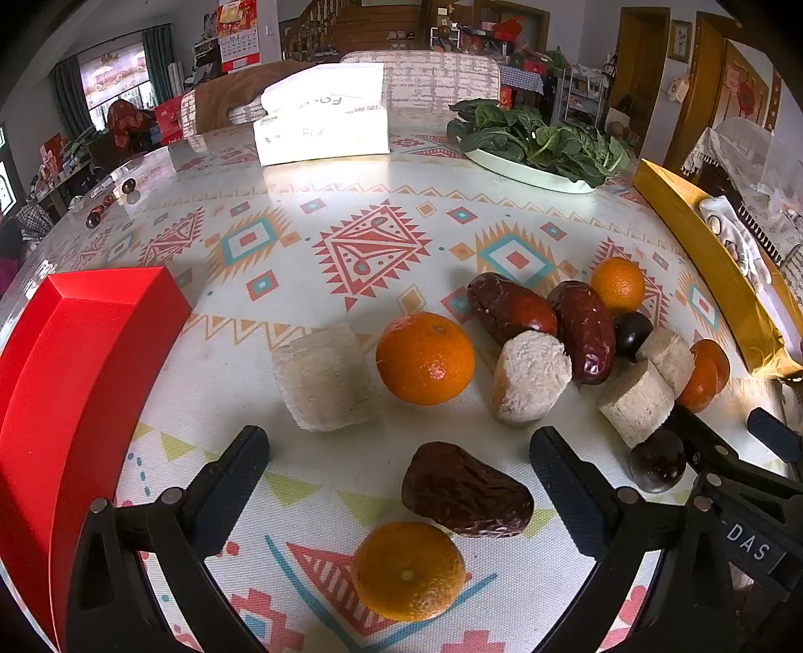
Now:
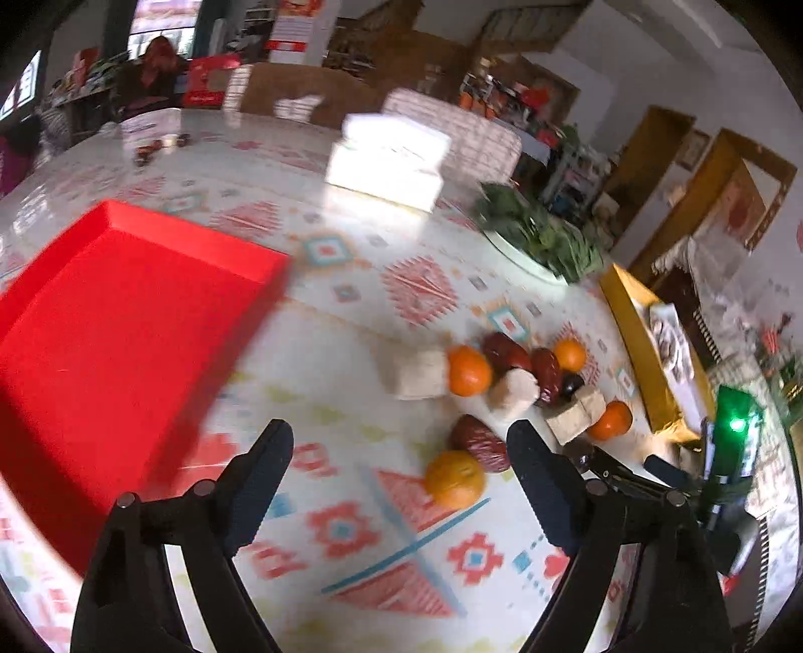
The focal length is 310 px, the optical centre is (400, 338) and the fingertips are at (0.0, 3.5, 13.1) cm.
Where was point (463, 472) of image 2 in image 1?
[405, 574]
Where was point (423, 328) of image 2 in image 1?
[370, 299]
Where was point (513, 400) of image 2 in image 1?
[521, 394]
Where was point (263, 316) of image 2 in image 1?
[172, 344]
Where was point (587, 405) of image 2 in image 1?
[664, 366]
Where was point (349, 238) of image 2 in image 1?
[278, 216]
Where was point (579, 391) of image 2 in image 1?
[648, 343]
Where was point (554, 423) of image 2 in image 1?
[614, 413]
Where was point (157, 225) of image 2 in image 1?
[75, 282]
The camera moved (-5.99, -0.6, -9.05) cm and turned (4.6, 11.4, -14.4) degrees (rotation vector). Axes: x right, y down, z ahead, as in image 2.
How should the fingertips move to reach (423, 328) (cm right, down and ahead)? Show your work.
Match in image 1: (370, 299)
Lens distortion: small
With the camera's turn undone = (370, 299) rotated by (-4.6, -11.4, 14.4) degrees = (315, 309)
Parallax in x = 315 - 423 = -108 px
Pixels from centre = 315 - 400 = -85 px
Depth = (focal length × move right - pixels from centre × move ahead) / parallax = (310 × (-5.99) - (-85) × (-9.05)) / (-108) = (-1856.9 - 769.25) / (-108) = -2626.15 / (-108) = 24.3 cm
Right of the camera = (x - centre x) × depth / focal length = (423 - 400) × 24.3 / 310 = 1.8 cm
Down from the camera = (y - centre y) × depth / focal length = (328 - 338) × 24.3 / 310 = -0.8 cm
Offset = (right, down, depth) - fingertips = (1.8, -0.8, 24.3) - (0.0, 3.5, 13.1) = (1.8, -4.3, 11.2) cm
Would closing now pinch that exact spot? no
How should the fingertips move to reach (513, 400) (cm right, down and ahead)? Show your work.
Match in image 1: (521, 394)
Lens distortion: small
With the camera's turn undone = (521, 394) rotated by (-4.6, -11.4, 14.4) degrees = (437, 437)
Parallax in x = 437 - 513 = -76 px
Pixels from centre = 437 - 400 = 37 px
Depth = (focal length × move right - pixels from centre × move ahead) / parallax = (310 × (-5.99) - 37 × (-9.05)) / (-76) = (-1856.9 - (-334.85)) / (-76) = -1522.05 / (-76) = 20.0 cm
Right of the camera ≈ 7.7 cm
Down from the camera ≈ 4.2 cm
Offset = (right, down, depth) - fingertips = (7.7, 4.2, 20.0) - (0.0, 3.5, 13.1) = (7.7, 0.7, 6.9) cm
Would closing now pinch that exact spot? no
